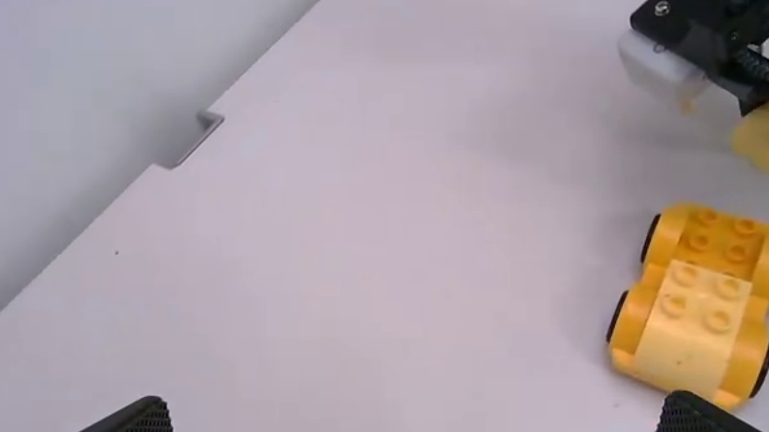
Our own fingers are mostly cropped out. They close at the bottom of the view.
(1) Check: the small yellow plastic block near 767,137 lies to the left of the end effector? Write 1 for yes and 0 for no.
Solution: 0
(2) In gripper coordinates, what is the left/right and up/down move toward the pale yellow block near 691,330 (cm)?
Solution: right: 11.0 cm / down: 4.8 cm
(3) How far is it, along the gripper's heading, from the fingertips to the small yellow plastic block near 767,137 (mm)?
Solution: 198 mm
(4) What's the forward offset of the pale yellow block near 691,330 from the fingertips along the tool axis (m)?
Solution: 0.094 m
